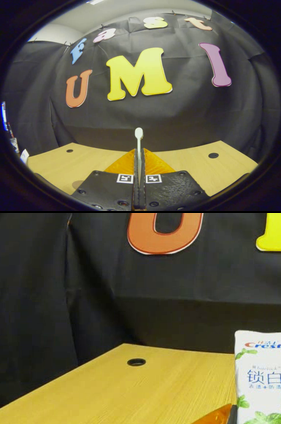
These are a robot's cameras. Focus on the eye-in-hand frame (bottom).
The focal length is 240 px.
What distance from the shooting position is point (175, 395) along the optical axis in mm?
461

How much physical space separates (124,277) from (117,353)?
26.6 cm

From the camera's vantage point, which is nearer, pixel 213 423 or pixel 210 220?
pixel 213 423

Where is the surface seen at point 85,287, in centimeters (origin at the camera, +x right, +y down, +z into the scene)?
(-20.3, -11.3, 81.5)

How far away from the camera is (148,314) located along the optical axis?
2.436 feet

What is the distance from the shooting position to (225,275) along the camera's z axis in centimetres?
60.5

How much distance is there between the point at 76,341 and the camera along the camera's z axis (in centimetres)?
85.1

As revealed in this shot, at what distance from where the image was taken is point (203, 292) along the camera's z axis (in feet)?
2.10

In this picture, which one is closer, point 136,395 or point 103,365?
point 136,395

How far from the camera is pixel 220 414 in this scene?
12.5cm

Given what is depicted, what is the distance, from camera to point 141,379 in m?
0.56

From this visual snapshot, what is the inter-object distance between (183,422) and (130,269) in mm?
535

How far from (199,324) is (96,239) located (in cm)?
47.2

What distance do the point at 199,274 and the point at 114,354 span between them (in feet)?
1.25

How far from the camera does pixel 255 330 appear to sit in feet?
1.95

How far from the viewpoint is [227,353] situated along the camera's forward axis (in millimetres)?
654

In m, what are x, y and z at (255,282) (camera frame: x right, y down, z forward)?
(0.306, -0.112, 0.565)

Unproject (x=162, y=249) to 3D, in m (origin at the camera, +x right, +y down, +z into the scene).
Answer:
(0.054, -0.230, 0.682)

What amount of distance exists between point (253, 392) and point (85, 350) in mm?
794

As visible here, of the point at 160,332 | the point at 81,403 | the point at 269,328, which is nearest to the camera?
the point at 81,403

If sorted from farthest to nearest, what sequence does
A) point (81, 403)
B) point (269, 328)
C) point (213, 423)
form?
point (269, 328), point (81, 403), point (213, 423)

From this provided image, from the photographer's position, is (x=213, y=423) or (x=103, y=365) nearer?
(x=213, y=423)

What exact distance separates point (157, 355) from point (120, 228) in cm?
46.8
